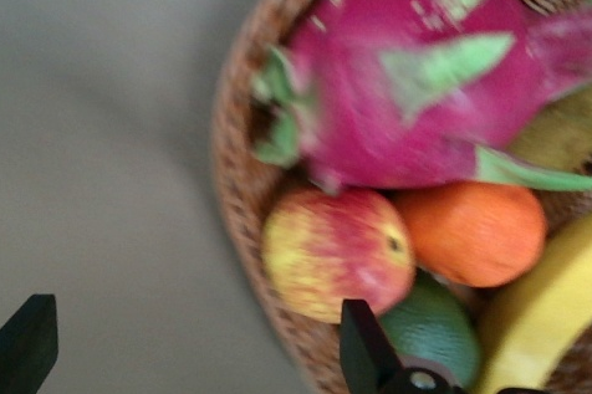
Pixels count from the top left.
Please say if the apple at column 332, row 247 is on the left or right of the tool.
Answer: I'd say right.
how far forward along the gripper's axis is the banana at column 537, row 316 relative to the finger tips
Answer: 0.11 metres ahead.
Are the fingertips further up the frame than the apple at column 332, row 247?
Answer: No.
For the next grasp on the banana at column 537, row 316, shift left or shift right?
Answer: I'd say right.
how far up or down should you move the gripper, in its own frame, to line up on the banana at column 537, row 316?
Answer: Move the gripper 0.05 metres down.
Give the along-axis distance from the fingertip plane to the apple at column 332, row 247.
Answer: 0.06 metres or so.
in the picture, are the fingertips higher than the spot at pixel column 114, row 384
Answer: Yes.
